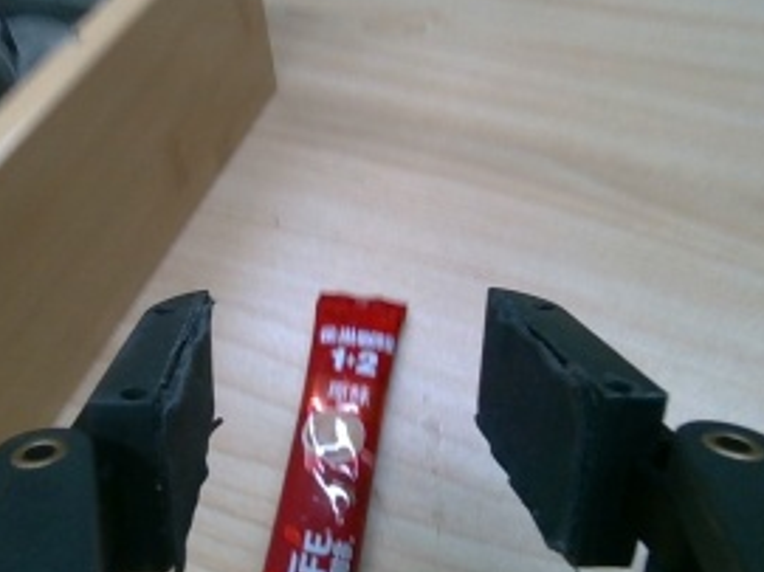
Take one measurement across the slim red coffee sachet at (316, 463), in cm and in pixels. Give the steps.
Actual span ≈ 2.1 cm
Endpoints: (287, 458), (370, 475)
Span in pixels = √((370 − 287)² + (475 − 458)²) = 85 px
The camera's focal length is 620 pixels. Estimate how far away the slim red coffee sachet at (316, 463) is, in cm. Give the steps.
Depth = focal length × actual span / span in pixels = 620 × 2.1 / 85 = 15.3 cm
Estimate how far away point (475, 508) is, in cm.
15.4
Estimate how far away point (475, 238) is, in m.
0.200
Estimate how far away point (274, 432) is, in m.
0.171
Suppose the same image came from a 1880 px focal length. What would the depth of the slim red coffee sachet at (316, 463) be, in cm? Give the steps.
Depth = focal length × actual span / span in pixels = 1880 × 2.1 / 85 = 46.4 cm
